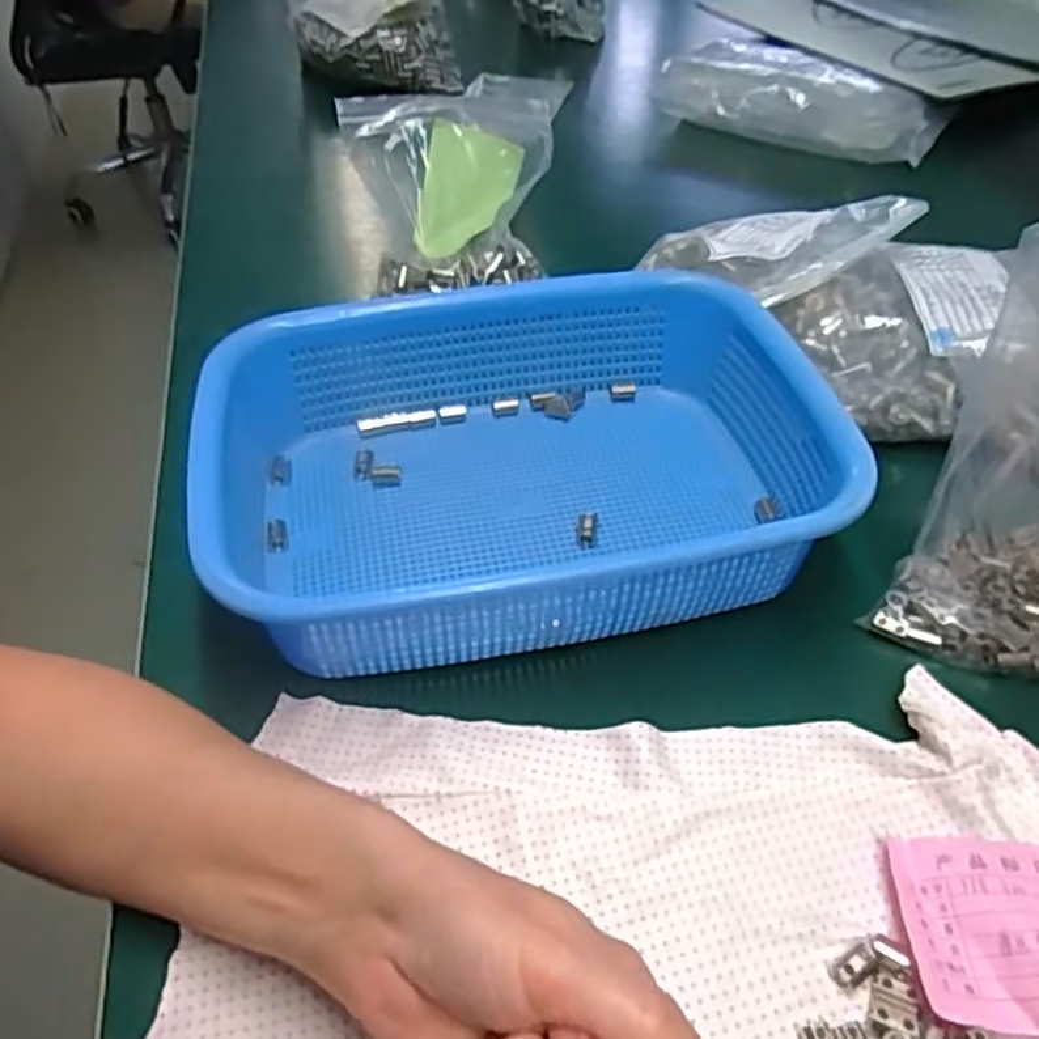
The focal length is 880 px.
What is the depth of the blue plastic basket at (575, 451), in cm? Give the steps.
Edges: (185, 524), (866, 438)
Real size ≈ 33.1 cm
Size in pixels = sqrt((866 - 185)^2 + (524 - 438)^2) = 686 px
Distance = focal length * real size / size in pixels = 880 * 33.1 / 686 = 42.5 cm
